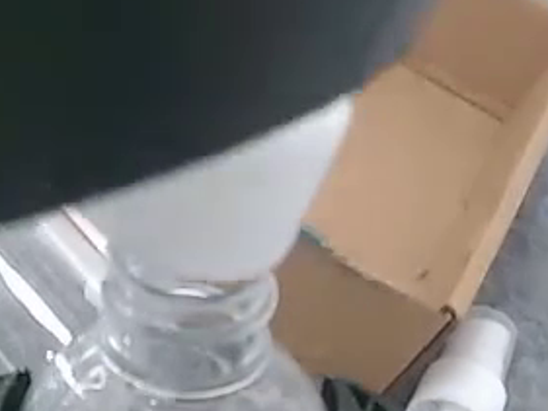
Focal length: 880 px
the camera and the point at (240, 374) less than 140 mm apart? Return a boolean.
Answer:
true
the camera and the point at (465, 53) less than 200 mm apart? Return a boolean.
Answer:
false
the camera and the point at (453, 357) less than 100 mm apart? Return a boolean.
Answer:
false
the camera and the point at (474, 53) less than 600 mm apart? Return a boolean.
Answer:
true
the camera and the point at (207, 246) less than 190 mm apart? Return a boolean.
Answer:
true
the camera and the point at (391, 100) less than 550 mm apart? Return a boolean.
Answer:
true
